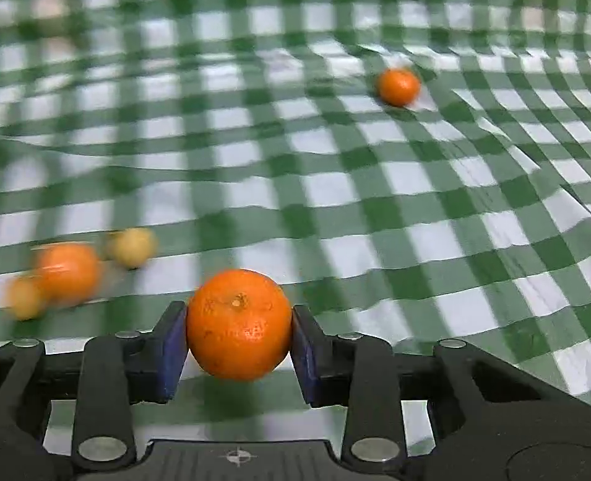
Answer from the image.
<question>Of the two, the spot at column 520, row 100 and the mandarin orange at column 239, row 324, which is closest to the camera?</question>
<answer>the mandarin orange at column 239, row 324</answer>
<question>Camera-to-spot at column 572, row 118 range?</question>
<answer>416 mm</answer>
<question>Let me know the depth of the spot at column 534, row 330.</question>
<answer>247 mm</answer>
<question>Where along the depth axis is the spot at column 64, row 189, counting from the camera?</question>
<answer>317 mm</answer>
